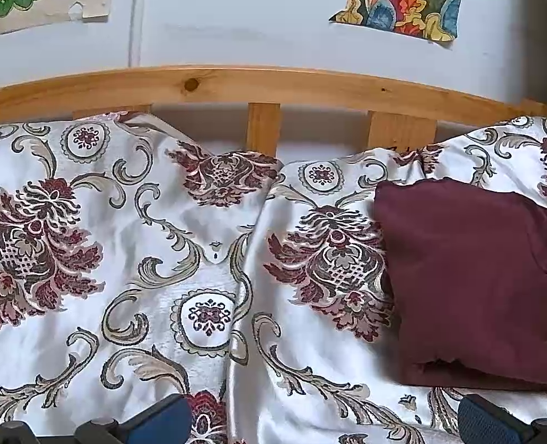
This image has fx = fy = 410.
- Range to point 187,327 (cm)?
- 33.6cm
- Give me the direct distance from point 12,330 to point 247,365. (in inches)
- 8.2in
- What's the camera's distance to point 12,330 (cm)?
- 29.6cm
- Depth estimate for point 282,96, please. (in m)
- 0.610m
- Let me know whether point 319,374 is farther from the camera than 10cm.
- yes
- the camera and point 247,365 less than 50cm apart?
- yes
